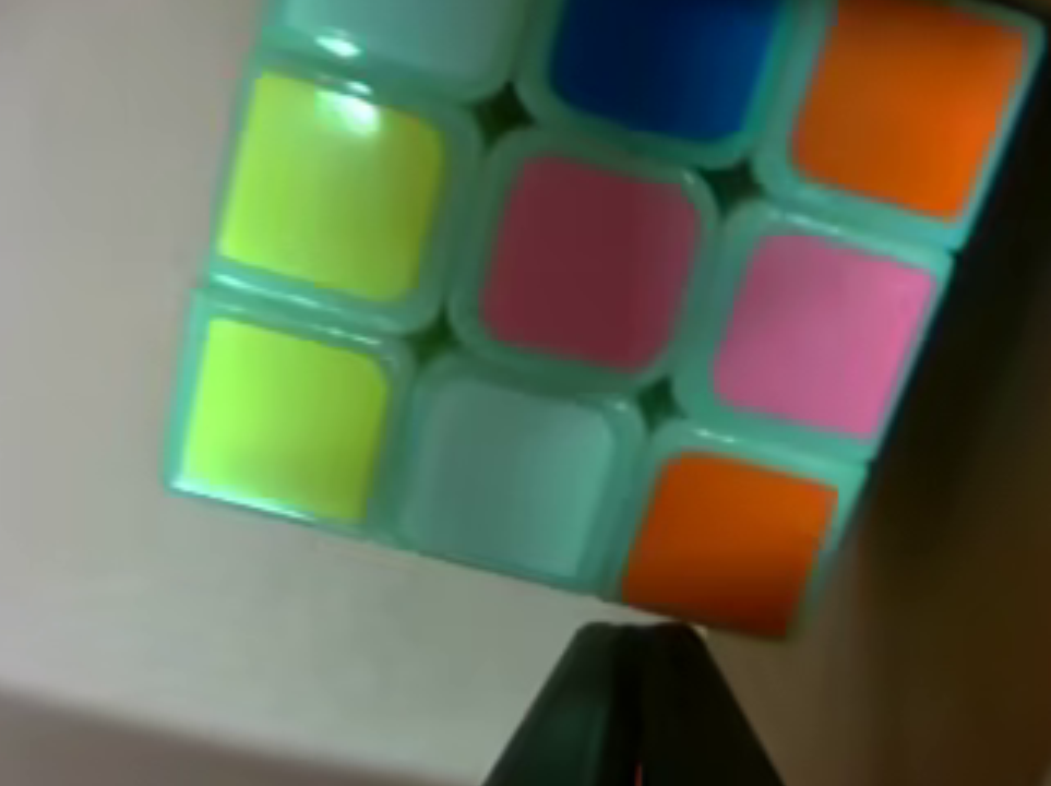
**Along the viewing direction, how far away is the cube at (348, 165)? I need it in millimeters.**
Its depth is about 81 millimeters.

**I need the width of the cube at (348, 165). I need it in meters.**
Around 0.017 meters, I'd say.

